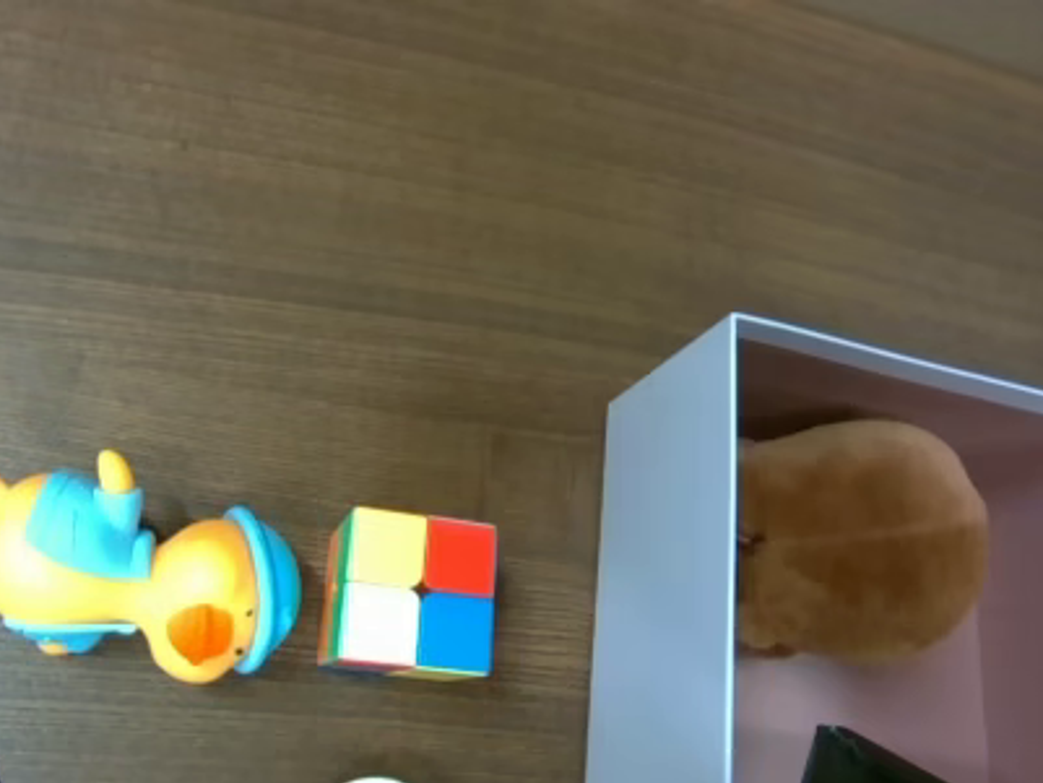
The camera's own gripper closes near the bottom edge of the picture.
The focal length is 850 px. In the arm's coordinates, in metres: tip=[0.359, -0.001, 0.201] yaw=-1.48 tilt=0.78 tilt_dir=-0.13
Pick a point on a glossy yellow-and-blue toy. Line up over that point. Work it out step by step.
Glossy yellow-and-blue toy: at (74, 573)
Spot straight below the gripper: (263, 742)
Gap right in the image ≈ -0.062 m
Gap up in the image ≈ 0.049 m
Image right, in the arm's axes = (cos(yaw), sin(yaw)) = (cos(-1.48), sin(-1.48)) = (0.091, -0.996)
Image up, in the arm's axes = (-sin(yaw), cos(yaw)) = (0.996, 0.091)
Move = gap right · image right + gap up · image up = -0.062 · (0.091, -0.996) + 0.049 · (0.996, 0.091) = (0.043, 0.066) m
New position = tip + move = (0.359, -0.001) + (0.043, 0.066) = (0.402, 0.065) m
Length of the move = √(0.043² + 0.066²) = 0.079 m
Lined up already (within 0.02 m)? 0.079 ≥ 0.02, so no
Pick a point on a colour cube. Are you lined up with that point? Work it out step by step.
Colour cube: at (409, 570)
Spot straight below the gripper: (263, 742)
Gap right in the image ≈ 0.041 m
Gap up in the image ≈ 0.054 m
Image right, in the arm's axes = (cos(yaw), sin(yaw)) = (cos(-1.48), sin(-1.48)) = (0.091, -0.996)
Image up, in the arm's axes = (-sin(yaw), cos(yaw)) = (0.996, 0.091)
Move = gap right · image right + gap up · image up = 0.041 · (0.091, -0.996) + 0.054 · (0.996, 0.091) = (0.058, -0.036) m
New position = tip + move = (0.359, -0.001) + (0.058, -0.036) = (0.417, -0.037) m
Length of the move = √(0.058² + (-0.036)²) = 0.068 m
Lined up (within 0.02 m)? 0.068 ≥ 0.02, so no
